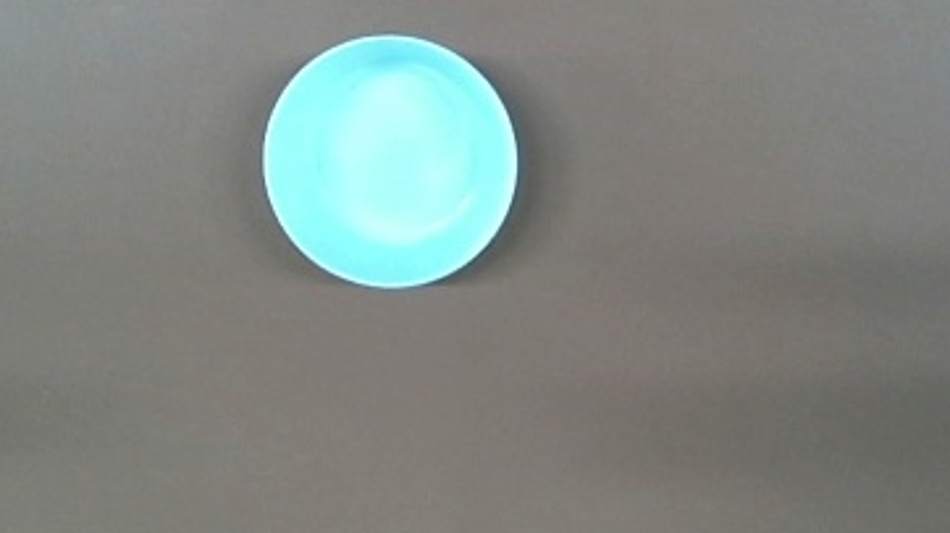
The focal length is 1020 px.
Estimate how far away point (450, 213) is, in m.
0.514
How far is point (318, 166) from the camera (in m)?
0.512
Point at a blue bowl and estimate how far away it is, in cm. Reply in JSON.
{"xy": [392, 161], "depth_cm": 51.5}
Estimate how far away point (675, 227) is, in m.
0.519
